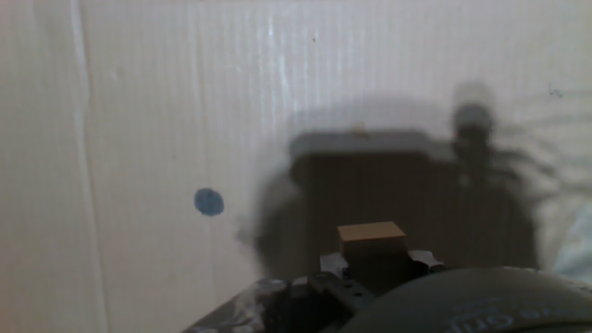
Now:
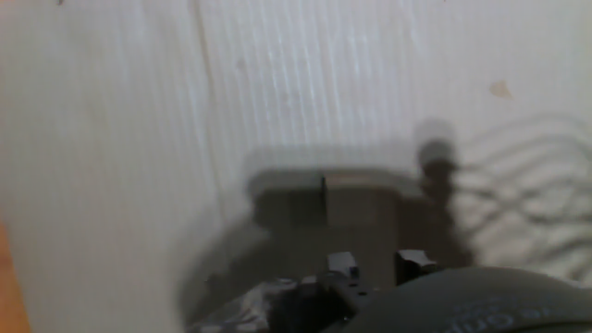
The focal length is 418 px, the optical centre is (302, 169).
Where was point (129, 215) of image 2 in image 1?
[11, 197]
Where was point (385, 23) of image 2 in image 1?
[258, 55]
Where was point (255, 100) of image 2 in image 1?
[131, 109]
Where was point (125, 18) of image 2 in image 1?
[17, 19]
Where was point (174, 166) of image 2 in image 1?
[53, 159]
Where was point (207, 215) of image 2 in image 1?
[81, 207]
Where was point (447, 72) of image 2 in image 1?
[312, 108]
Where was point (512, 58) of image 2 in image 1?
[375, 103]
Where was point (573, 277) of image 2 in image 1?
hidden
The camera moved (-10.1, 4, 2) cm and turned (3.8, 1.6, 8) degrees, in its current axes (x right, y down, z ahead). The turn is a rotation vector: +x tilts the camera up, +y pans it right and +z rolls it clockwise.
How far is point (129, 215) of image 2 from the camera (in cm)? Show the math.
Match in image 1: (11, 197)
Lens distortion: small
With the camera's turn undone = (11, 197) rotated by (-3.8, -1.6, -8) degrees = (-1, 268)
Disparity in x = -1 − 129 = -130 px
Pixels from centre = -1 − 302 = -303 px
Depth = (focal length × move right − pixels from centre × move ahead) / disparity = (418 × (-10.1) − (-303) × 2) / (-130) = (-4221.8 − (-606)) / (-130) = -3615.8 / (-130) = 27.8 cm
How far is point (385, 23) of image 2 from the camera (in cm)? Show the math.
Match in image 1: (258, 55)
Lens distortion: small
With the camera's turn undone = (258, 55) rotated by (-3.8, -1.6, -8) degrees = (234, 92)
Disparity in x = 234 − 385 = -151 px
Pixels from centre = 234 − 302 = -68 px
Depth = (focal length × move right − pixels from centre × move ahead) / disparity = (418 × (-10.1) − (-68) × 2) / (-151) = (-4221.8 − (-136)) / (-151) = -4085.8 / (-151) = 27.1 cm
